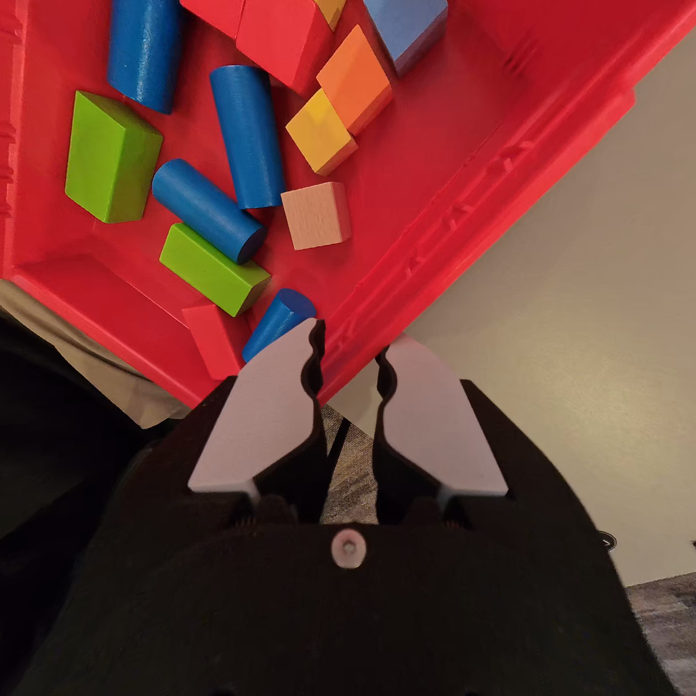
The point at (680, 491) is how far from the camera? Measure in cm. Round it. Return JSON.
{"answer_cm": 23}
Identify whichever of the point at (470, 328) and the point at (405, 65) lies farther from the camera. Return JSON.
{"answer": "point at (470, 328)"}
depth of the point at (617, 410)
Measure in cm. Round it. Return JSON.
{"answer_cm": 21}
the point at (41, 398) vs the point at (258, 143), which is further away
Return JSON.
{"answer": "point at (41, 398)"}
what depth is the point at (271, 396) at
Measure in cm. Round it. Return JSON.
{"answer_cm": 9}
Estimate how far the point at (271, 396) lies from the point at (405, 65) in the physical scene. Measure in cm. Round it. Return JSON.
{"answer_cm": 16}
